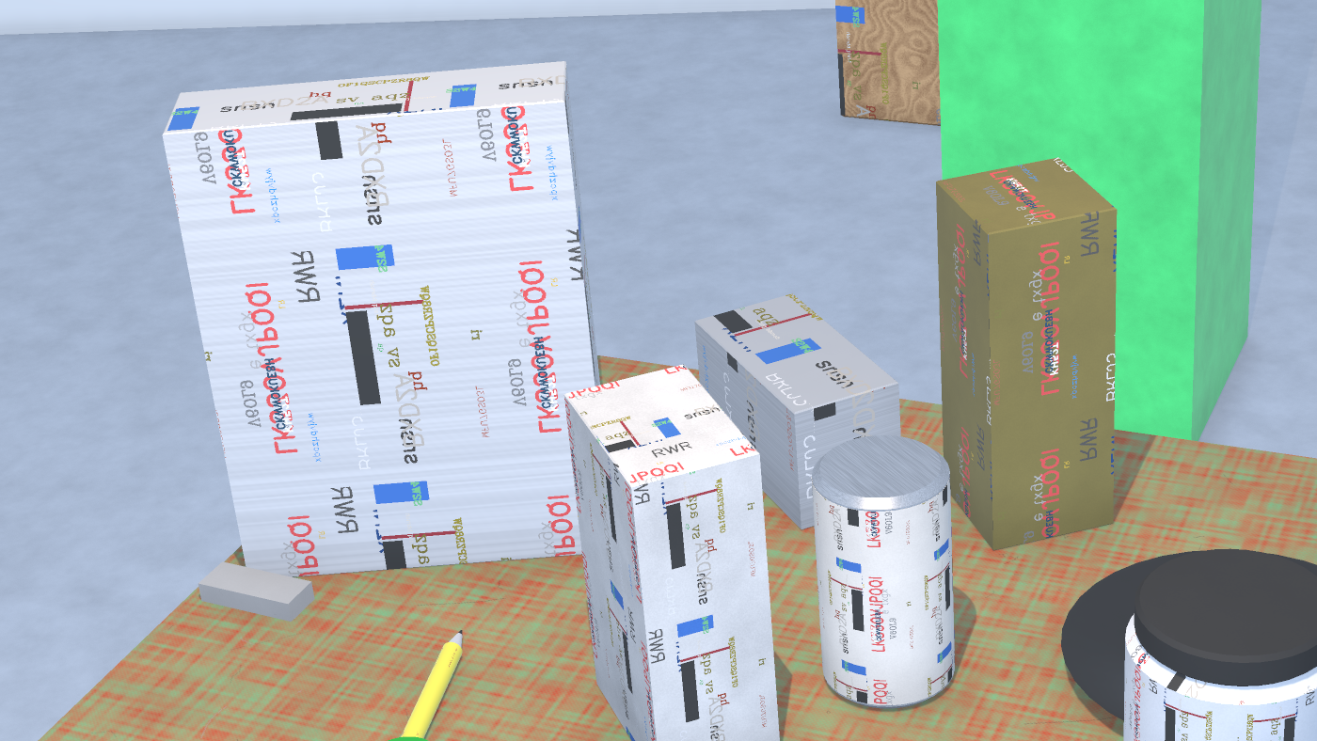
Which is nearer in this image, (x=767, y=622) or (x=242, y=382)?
(x=767, y=622)

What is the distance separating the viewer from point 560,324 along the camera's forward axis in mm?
1259

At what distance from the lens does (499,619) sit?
4.197 feet

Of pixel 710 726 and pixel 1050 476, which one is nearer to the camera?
pixel 710 726

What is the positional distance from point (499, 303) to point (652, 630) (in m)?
0.232

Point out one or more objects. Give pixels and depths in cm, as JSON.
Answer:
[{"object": "block", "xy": [256, 591], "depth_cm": 130.0}]

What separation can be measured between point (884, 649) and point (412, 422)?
291 millimetres

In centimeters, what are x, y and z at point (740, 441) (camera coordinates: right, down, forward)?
(3.7, 3.2, 108.6)

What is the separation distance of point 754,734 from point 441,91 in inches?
14.19

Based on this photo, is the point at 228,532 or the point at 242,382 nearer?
the point at 242,382

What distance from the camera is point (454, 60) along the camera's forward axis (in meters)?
3.916

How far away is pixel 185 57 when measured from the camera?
13.217ft

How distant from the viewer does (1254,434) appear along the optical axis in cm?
269.0

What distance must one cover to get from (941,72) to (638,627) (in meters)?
1.544

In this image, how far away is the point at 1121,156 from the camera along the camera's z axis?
2.517 metres

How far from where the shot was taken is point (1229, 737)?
0.966m

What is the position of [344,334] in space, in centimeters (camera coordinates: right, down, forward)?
(-16.4, -1.9, 125.9)

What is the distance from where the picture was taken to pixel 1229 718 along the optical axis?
0.962 meters
